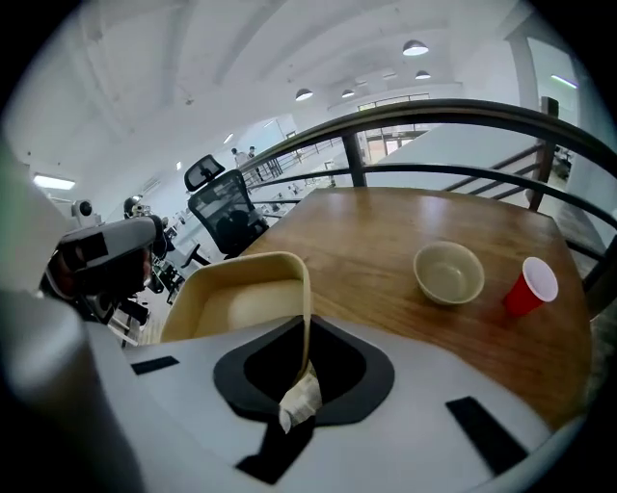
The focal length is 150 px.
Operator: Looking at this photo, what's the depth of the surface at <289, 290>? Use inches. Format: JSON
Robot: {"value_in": 5.8}
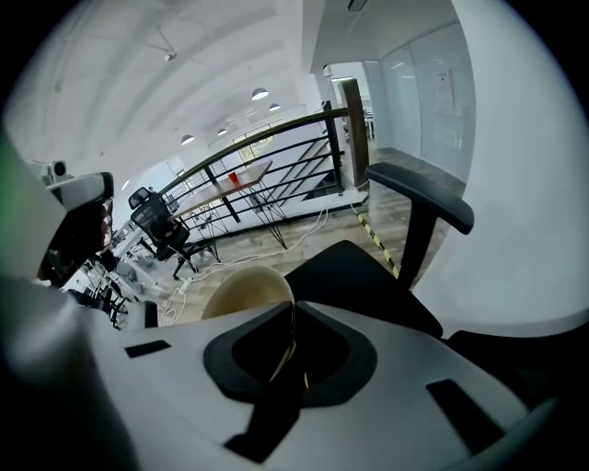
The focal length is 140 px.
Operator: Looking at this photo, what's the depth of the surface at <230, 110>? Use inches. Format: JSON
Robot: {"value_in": 188.7}
